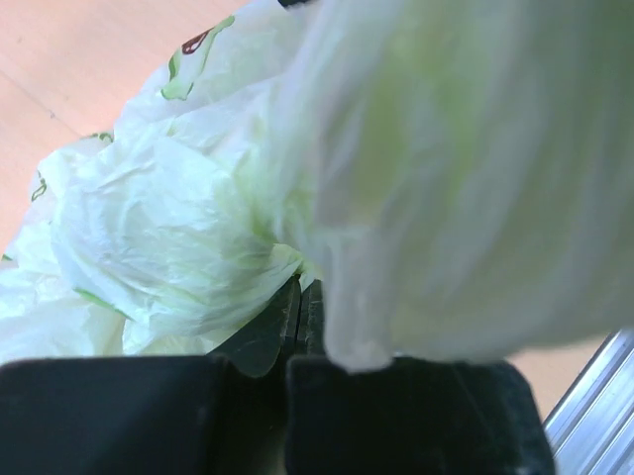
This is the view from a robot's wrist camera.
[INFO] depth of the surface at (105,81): 25.4 cm.
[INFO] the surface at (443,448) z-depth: 2.9 cm.
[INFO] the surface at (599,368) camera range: 28.0 cm.
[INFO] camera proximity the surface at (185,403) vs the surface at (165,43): The surface at (185,403).
